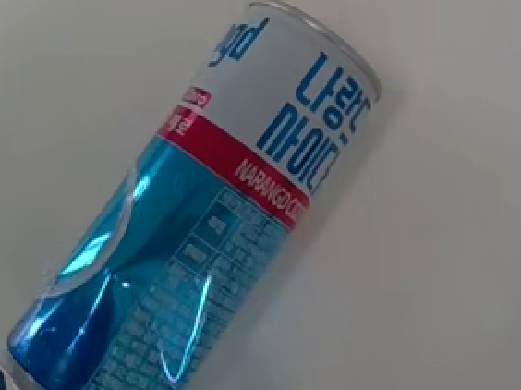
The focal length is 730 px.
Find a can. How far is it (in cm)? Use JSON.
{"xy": [196, 213], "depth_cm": 20.3}
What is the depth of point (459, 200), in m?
0.24
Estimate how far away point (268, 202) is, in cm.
20.9
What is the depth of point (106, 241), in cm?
20.5
